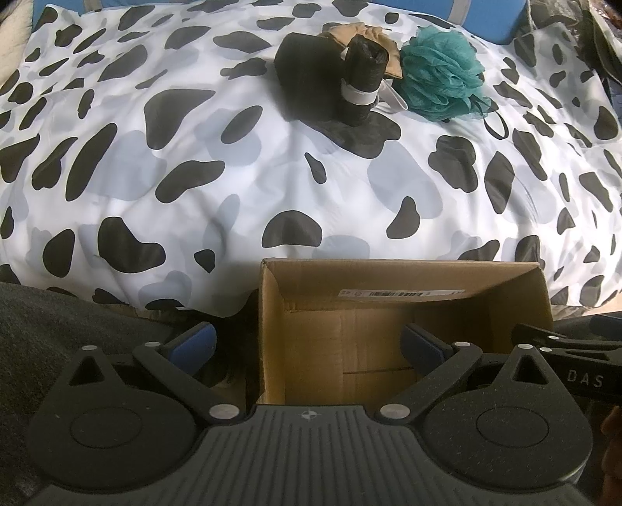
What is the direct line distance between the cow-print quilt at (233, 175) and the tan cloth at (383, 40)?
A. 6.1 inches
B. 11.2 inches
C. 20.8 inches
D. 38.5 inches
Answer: B
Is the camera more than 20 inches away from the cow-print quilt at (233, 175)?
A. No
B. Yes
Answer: A
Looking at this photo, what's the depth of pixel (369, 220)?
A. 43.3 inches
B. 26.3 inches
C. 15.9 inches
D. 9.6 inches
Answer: D
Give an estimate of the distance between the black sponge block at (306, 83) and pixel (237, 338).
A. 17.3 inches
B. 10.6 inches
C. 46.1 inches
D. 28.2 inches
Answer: B
